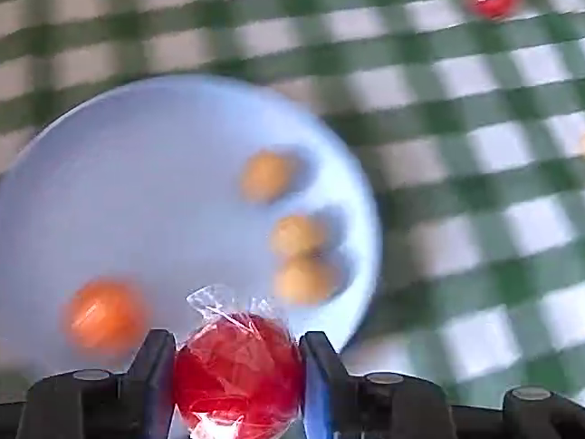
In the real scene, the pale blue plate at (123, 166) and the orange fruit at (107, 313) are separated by 10cm, point to point.
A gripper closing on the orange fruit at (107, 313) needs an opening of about 4cm.
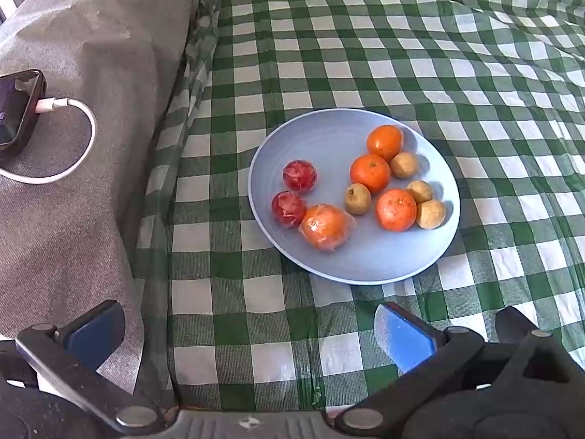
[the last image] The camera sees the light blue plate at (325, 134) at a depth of 38cm.
